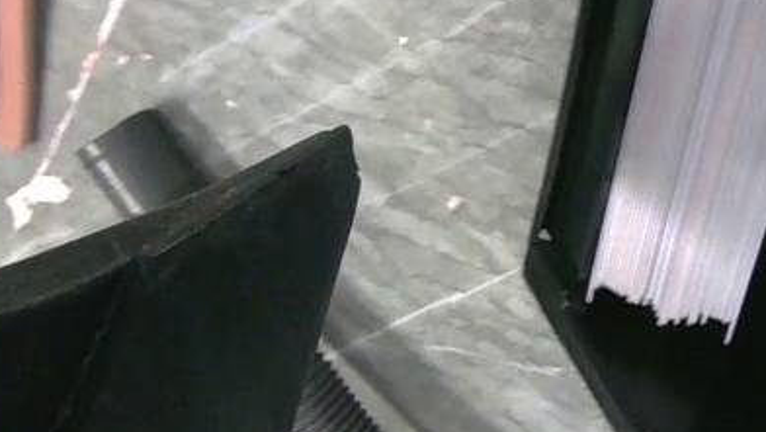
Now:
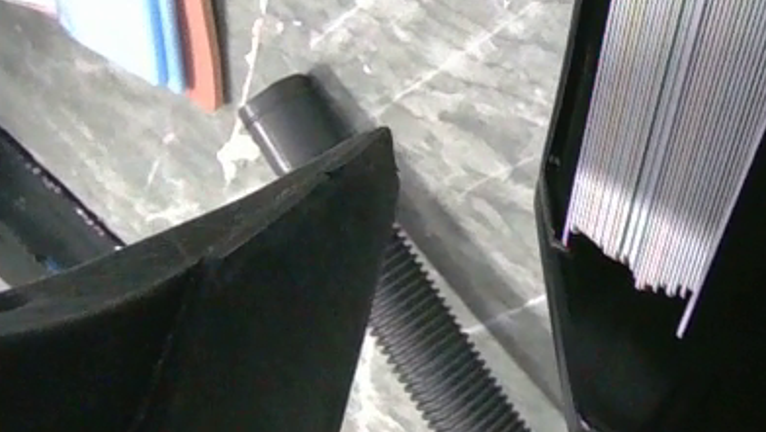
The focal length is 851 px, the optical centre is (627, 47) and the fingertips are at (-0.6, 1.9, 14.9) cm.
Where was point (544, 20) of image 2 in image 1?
[441, 57]
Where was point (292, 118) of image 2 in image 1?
[140, 154]
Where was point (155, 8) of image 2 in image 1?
out of view
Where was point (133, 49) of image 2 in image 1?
out of view
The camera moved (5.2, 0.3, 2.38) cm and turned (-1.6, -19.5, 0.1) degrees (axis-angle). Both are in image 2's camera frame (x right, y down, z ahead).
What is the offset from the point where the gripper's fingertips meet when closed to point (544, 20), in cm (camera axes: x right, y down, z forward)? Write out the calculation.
Same point in image 1: (441, 57)
Lens distortion: small
Without the rotation = (441, 57) rotated by (1.6, 19.5, -0.1) degrees = (734, 33)
Disparity in x = 734 - 544 = 190 px
Pixels from centre = 734 - 627 = 107 px
Depth = (focal length * move right - pixels from centre * move ahead) / disparity = (851 * 5.2 - 107 * 2.38) / 190 = (4425.2 - 254.66) / 190 = 4170.54 / 190 = 22.0 cm
Right of the camera = (x - centre x) * depth / focal length = (544 - 627) * 22.0 / 851 = -2.1 cm
Down from the camera = (y - centre y) * depth / focal length = (20 - 47) * 22.0 / 851 = -0.7 cm
Offset = (right, down, depth) - fingertips = (-2.1, -0.7, 22.0) - (-0.6, 1.9, 14.9) = (-1.5, -2.6, 7.1) cm
If I closed now, would that point be between the fingertips? no
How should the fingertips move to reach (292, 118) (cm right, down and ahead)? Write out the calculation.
Same point in image 1: (140, 154)
Lens distortion: small
Without the rotation = (140, 154) rotated by (1.6, 19.5, -0.1) degrees = (474, 119)
Disparity in x = 474 - 292 = 182 px
Pixels from centre = 474 - 627 = -153 px
Depth = (focal length * move right - pixels from centre * move ahead) / disparity = (851 * 5.2 - (-153) * 2.38) / 182 = (4425.2 - (-364.14)) / 182 = 4789.34 / 182 = 26.3 cm
Right of the camera = (x - centre x) * depth / focal length = (292 - 627) * 26.3 / 851 = -10.4 cm
Down from the camera = (y - centre y) * depth / focal length = (118 - 47) * 26.3 / 851 = 2.2 cm
Offset = (right, down, depth) - fingertips = (-10.4, 2.2, 26.3) - (-0.6, 1.9, 14.9) = (-9.8, 0.3, 11.4) cm
If I closed now, would that point be between the fingertips? no
